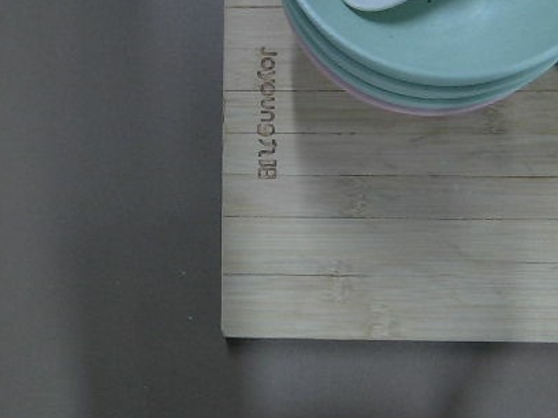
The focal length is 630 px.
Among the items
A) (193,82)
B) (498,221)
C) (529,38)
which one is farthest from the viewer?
(193,82)

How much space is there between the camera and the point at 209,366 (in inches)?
13.72

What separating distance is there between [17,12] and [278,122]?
6.35 inches

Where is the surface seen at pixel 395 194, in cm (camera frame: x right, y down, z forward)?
(6.1, -0.8, 32.9)

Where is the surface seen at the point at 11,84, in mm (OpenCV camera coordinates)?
(-149, -70, 356)

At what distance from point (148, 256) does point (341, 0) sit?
0.564 ft

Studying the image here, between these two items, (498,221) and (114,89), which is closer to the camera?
(498,221)

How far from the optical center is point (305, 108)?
0.332 m

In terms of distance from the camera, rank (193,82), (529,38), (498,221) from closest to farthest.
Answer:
(529,38)
(498,221)
(193,82)

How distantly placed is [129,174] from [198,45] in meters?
0.081

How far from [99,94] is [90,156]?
1.36 inches

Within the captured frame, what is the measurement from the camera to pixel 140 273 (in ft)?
1.151

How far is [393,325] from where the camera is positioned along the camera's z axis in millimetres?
330

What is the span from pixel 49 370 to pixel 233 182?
5.76 inches

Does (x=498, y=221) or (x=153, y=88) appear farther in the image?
(x=153, y=88)

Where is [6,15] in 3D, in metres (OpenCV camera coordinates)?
(-0.153, -0.109, 0.356)

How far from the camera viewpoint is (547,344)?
334 millimetres

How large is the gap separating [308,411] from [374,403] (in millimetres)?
36

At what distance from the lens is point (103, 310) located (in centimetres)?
35.2

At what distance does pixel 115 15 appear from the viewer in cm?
35.1

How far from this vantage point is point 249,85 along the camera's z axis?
33.3 cm

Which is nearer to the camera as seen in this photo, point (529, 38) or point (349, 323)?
point (529, 38)

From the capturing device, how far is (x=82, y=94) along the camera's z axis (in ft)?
1.157
